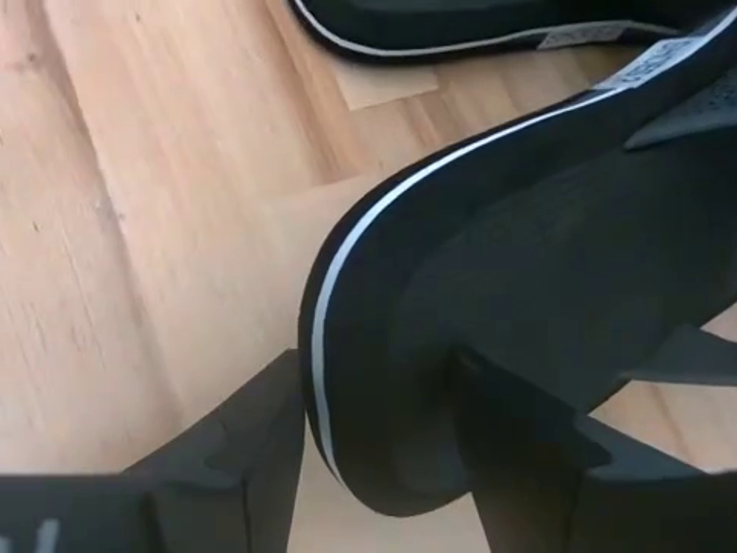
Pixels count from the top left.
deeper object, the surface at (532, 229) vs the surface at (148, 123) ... The surface at (148, 123).
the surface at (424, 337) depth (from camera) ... 4.2 in.
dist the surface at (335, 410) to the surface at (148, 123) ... 5.1 in.
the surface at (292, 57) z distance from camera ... 7.6 in.
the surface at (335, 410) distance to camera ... 3.9 in.
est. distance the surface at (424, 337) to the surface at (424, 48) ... 5.3 in.
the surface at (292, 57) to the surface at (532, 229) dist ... 5.1 in.
